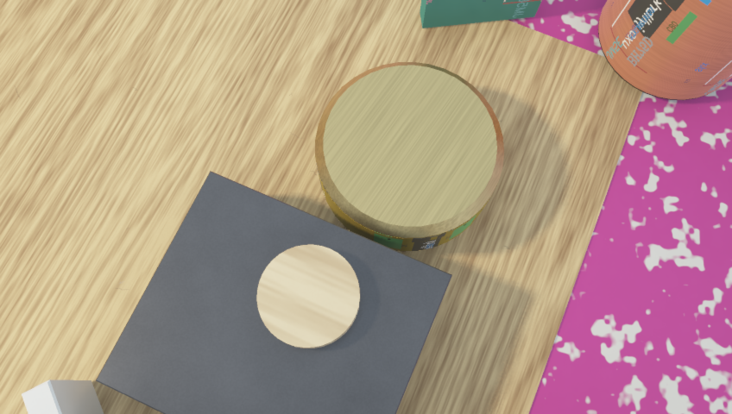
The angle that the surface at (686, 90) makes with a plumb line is 0°.
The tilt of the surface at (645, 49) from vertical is 0°.
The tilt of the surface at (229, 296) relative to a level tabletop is 0°.
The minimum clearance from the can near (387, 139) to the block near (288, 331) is 0.5 centimeters.
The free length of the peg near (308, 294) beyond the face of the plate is 0.7 centimeters.
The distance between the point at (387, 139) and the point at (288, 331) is 9.4 centimeters.
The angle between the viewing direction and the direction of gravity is 16°.
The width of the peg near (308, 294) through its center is 4.1 centimeters.
